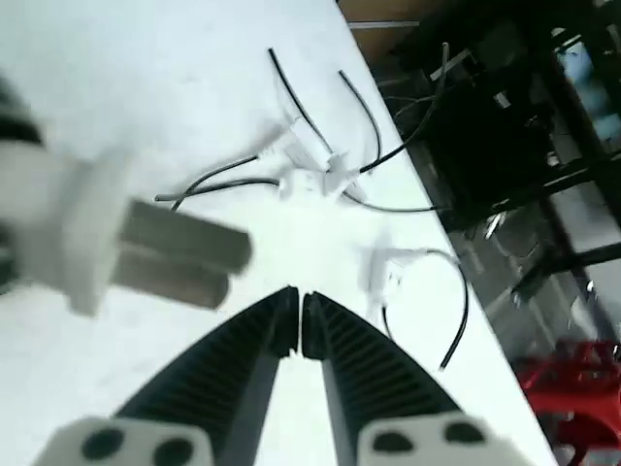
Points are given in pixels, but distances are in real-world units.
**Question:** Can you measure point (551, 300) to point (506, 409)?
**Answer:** My estimate is 1.748 meters.

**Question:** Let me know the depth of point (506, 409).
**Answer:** It's 0.507 meters away.

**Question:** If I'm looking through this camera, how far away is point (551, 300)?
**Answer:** Looks like 2.028 meters.

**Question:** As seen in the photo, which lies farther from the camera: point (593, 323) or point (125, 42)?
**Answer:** Point (593, 323) is the farther one.

